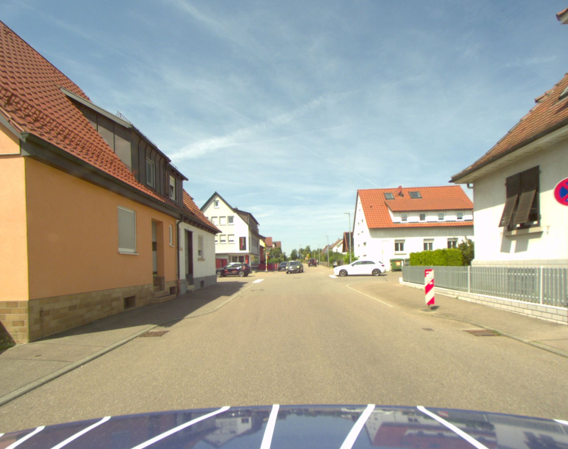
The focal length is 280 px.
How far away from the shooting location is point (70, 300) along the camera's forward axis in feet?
20.2

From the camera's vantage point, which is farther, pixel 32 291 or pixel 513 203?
pixel 513 203

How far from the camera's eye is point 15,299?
5031 mm

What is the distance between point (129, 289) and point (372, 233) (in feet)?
82.4

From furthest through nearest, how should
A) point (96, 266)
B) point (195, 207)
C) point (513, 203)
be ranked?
point (195, 207), point (513, 203), point (96, 266)

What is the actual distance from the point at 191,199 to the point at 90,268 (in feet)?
45.3

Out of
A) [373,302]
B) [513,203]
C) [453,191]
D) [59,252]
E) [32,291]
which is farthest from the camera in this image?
[453,191]

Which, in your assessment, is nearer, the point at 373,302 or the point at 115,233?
the point at 115,233

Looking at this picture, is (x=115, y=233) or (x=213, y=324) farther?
(x=115, y=233)

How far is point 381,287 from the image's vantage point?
15.2 metres

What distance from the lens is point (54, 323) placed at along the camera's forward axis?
5.61 m

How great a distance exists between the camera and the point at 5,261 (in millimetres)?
5133

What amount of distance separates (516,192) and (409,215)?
21572 millimetres

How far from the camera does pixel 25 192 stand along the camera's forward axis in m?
5.43

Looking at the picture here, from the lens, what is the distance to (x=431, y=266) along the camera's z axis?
12.4 meters

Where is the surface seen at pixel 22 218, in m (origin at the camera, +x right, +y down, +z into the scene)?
(-4.97, -0.09, 5.28)

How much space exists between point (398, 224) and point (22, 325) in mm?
29501

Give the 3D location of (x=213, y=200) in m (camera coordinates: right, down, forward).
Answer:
(-10.70, -3.36, 43.11)

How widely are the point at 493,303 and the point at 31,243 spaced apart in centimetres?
1132

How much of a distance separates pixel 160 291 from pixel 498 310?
11376mm

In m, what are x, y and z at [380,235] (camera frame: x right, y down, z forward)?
(9.89, 1.33, 29.29)

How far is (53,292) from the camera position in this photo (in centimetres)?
575

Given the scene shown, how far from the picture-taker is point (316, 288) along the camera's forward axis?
52.6 feet
